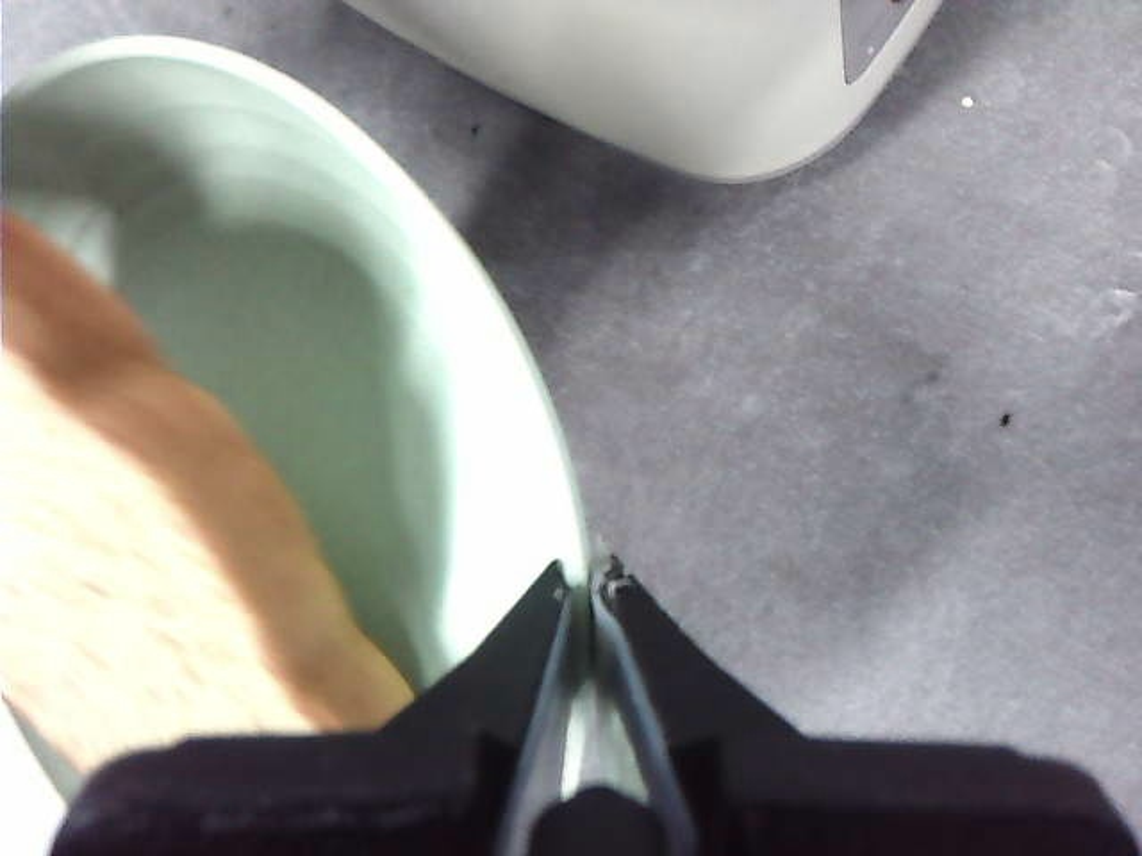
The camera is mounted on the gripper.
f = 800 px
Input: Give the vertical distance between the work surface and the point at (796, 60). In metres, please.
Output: 0.078 meters
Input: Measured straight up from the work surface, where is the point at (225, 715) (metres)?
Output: 0.136 meters
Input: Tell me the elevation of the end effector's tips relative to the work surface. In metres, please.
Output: 0.150 meters
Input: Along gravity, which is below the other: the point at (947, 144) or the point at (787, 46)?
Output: The point at (947, 144)
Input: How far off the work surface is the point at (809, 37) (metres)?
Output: 0.084 meters
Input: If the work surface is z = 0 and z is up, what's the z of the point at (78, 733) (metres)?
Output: 0.133 meters
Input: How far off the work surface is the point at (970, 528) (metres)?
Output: 0.000 meters
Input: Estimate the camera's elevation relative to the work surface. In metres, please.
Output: 0.270 meters
